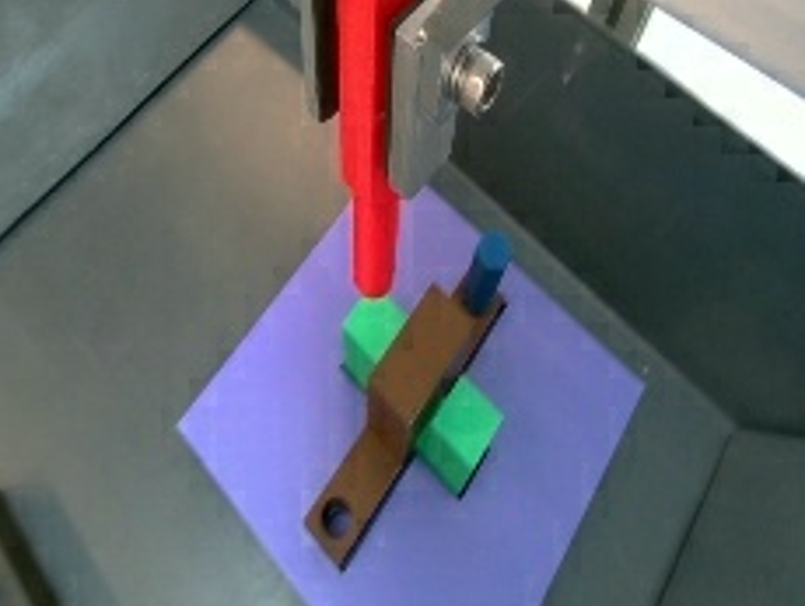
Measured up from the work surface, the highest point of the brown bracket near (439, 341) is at 13 centimeters.
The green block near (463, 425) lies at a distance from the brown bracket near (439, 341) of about 4 centimeters.
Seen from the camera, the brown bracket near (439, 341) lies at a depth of 31 centimeters.
